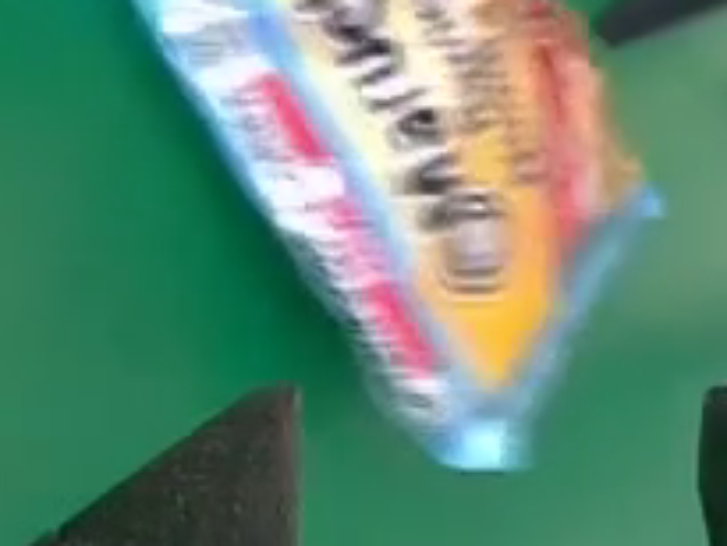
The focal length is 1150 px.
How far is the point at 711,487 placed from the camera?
10.3cm

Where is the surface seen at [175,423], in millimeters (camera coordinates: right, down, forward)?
(-33, 26, 202)

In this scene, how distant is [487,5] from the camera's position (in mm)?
227

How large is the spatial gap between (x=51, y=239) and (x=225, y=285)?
38 millimetres

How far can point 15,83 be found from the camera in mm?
191

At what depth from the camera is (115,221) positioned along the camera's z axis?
0.659ft

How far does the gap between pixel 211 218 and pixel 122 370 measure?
0.037 meters

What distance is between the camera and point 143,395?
198 millimetres

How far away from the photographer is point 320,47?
0.201 meters

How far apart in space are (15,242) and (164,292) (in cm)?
3.0

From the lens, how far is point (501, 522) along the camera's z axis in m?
0.266

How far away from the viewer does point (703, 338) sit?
367 mm

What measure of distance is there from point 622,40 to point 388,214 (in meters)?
0.080

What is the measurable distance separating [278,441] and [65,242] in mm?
109

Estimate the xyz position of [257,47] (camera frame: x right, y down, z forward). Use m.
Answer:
(-0.018, -0.039, 0.196)

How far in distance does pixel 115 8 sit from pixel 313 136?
46 millimetres

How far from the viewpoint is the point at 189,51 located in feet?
0.633

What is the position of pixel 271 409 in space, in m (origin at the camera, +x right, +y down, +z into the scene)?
(-0.008, 0.012, 0.100)
